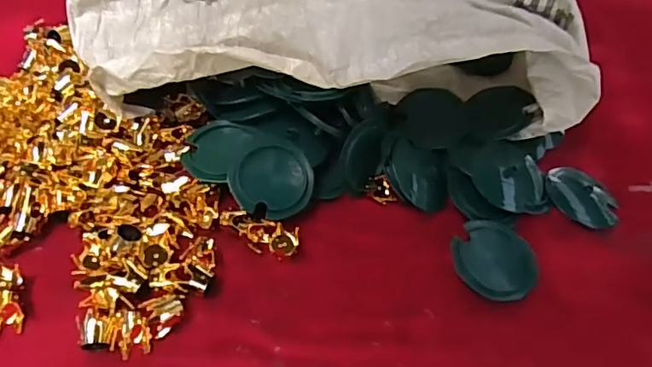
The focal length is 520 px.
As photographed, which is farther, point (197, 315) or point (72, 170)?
point (72, 170)

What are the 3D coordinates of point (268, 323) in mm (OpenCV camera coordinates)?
(-45, 110, 409)

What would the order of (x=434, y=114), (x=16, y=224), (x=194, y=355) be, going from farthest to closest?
1. (x=434, y=114)
2. (x=16, y=224)
3. (x=194, y=355)

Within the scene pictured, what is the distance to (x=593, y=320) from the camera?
43.2 centimetres

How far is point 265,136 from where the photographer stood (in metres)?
0.498

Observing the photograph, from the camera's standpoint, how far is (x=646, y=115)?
24.96 inches

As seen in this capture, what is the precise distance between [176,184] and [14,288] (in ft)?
0.493

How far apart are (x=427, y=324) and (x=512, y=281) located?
0.082 meters

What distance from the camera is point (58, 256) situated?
43.0 cm

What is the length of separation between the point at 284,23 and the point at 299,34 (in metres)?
0.018

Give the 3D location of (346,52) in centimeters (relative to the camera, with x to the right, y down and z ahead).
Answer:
(1.8, -12.0, 47.4)

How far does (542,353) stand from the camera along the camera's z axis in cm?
41.3

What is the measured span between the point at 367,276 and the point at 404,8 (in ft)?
0.785

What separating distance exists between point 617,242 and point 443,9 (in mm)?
276

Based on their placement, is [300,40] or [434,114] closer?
[300,40]

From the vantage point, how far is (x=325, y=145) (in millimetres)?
499

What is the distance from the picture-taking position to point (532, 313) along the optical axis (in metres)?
0.435

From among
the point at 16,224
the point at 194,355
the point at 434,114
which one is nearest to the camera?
the point at 194,355

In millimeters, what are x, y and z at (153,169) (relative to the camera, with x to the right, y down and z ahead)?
(-161, -13, 483)

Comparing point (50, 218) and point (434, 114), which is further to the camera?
point (434, 114)

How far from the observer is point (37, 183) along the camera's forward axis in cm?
45.3

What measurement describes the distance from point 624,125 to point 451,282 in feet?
1.133

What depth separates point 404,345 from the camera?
0.407 m
